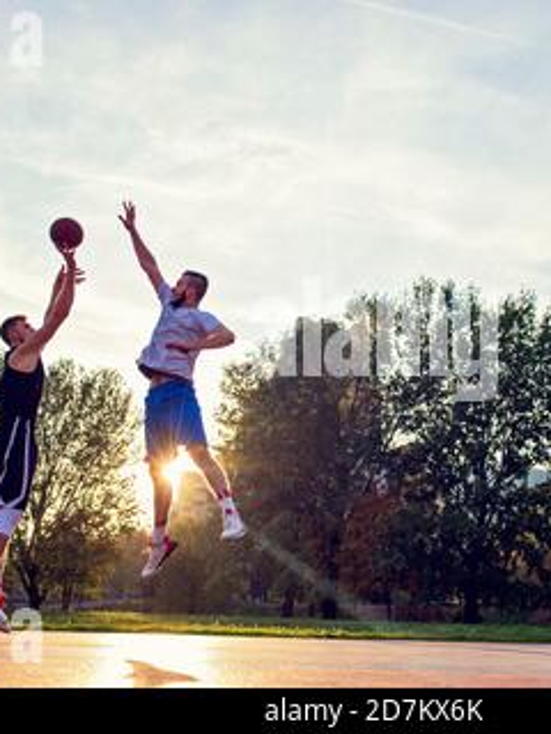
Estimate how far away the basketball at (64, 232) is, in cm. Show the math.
Endpoints: (49, 234), (84, 234)
True size ≈ 28.7 cm
Size in the image = 84 − 49 = 35 px
Focal length ≈ 870 px
Distance = focal length × true size / size in the image = 870 × 28.7 / 35 = 713.4 cm
